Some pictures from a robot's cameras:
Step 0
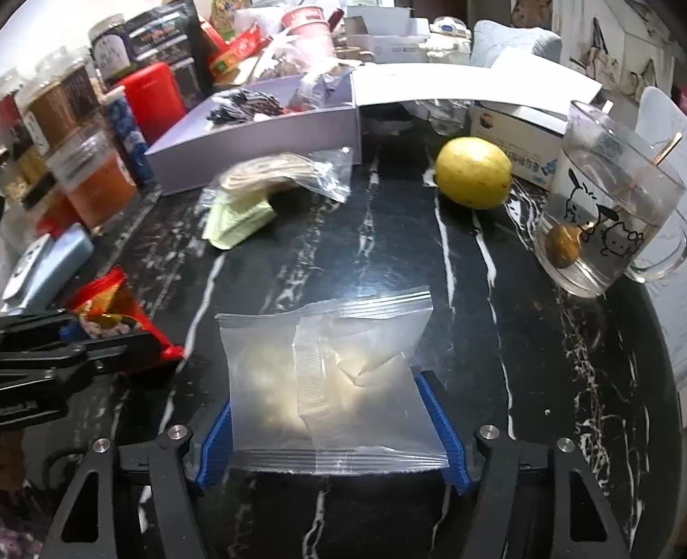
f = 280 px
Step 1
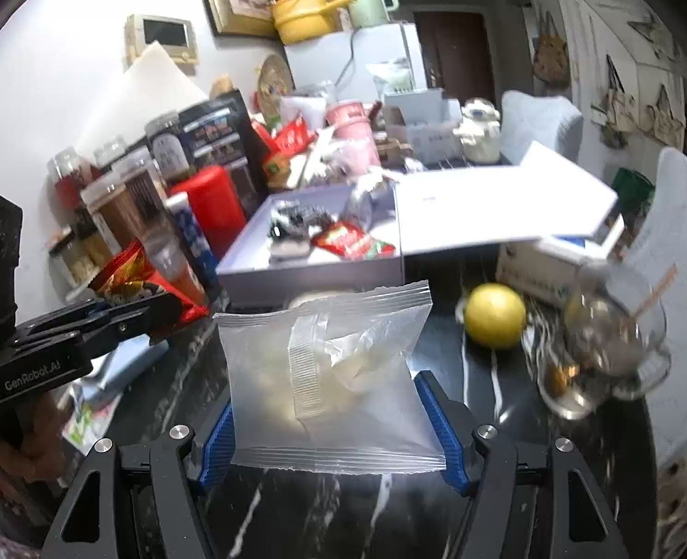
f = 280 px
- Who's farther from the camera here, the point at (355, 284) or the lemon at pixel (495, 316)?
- The point at (355, 284).
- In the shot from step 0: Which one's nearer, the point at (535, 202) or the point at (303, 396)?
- The point at (303, 396).
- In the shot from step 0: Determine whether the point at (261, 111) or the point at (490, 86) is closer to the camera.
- The point at (490, 86).
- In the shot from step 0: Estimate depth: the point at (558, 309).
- 142mm.
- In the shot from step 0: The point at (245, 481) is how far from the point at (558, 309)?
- 201mm.
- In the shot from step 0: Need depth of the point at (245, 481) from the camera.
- 102mm.
